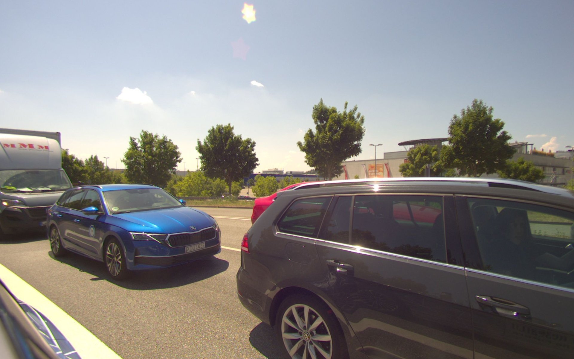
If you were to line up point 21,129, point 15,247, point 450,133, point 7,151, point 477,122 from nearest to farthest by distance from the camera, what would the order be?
point 15,247, point 7,151, point 21,129, point 477,122, point 450,133

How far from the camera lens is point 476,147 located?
2407cm

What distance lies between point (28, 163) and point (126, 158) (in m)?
31.8

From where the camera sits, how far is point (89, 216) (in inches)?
195

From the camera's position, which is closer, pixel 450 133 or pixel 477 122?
pixel 477 122

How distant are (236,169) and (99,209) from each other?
1162 inches

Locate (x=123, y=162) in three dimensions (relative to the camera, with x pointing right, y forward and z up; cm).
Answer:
(-1980, 3721, 191)

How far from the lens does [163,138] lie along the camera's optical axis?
38525mm

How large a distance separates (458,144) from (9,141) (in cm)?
2761

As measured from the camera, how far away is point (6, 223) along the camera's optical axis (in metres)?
7.95

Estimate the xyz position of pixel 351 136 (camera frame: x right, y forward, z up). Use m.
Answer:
(5.56, 24.12, 3.28)

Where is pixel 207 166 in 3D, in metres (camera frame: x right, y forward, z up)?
(-8.69, 34.65, 1.31)

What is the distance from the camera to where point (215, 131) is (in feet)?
113

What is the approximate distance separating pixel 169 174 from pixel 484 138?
3582 centimetres

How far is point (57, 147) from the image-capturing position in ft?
34.1

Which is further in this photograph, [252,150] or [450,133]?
[252,150]

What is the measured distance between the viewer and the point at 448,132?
2512 centimetres

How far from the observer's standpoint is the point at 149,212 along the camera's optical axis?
510 centimetres

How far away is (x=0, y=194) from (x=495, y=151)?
1139 inches

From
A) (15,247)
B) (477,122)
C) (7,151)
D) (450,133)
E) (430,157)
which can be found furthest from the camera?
(430,157)

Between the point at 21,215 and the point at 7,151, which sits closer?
the point at 21,215

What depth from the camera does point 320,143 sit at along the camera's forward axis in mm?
23407

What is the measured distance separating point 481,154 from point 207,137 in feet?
91.2
